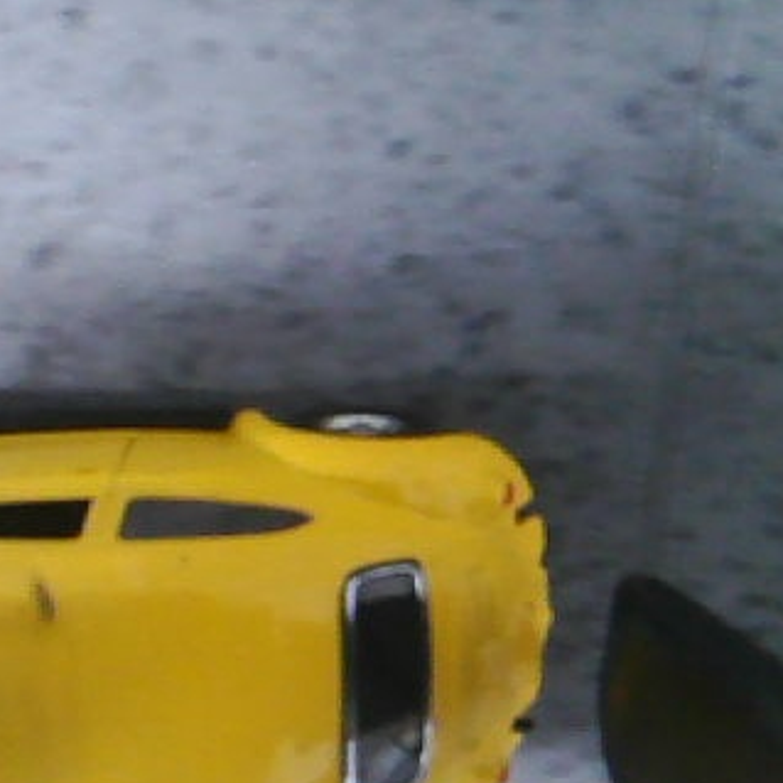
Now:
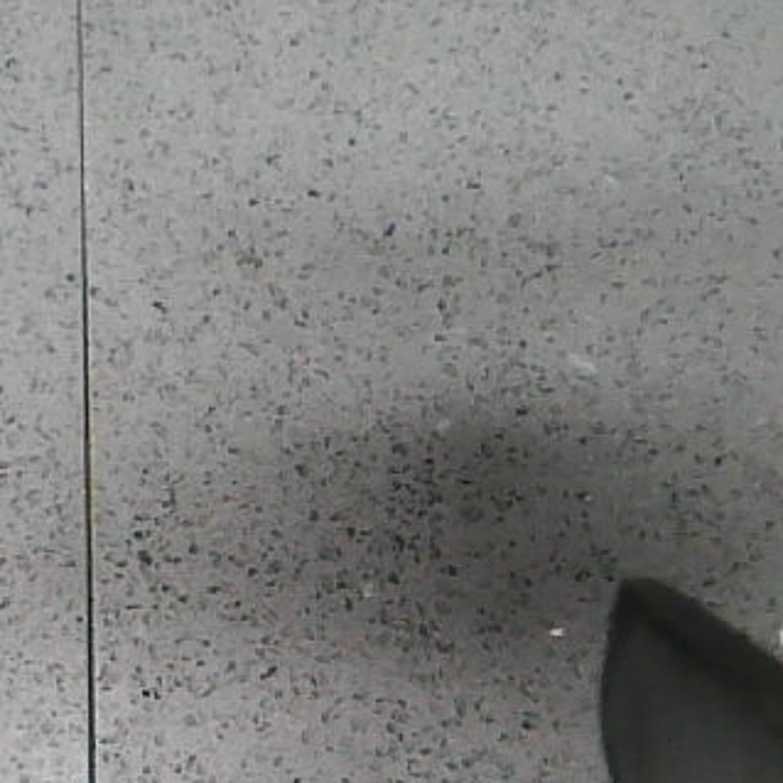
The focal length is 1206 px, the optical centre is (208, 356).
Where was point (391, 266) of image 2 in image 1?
out of view
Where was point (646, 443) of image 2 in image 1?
out of view
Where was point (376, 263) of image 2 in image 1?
out of view
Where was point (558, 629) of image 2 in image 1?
out of view
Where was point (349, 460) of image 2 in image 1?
out of view
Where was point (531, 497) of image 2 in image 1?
out of view
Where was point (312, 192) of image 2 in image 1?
out of view
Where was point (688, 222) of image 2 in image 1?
out of view
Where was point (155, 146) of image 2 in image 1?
out of view
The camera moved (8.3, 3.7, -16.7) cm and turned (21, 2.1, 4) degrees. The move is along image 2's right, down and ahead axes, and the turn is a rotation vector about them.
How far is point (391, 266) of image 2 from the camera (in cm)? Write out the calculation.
Match in image 1: out of view, so can't triangulate
Depth by eye ~ 31.1 cm
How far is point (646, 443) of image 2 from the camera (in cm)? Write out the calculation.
Match in image 1: out of view, so can't triangulate
Depth by eye ~ 30.0 cm
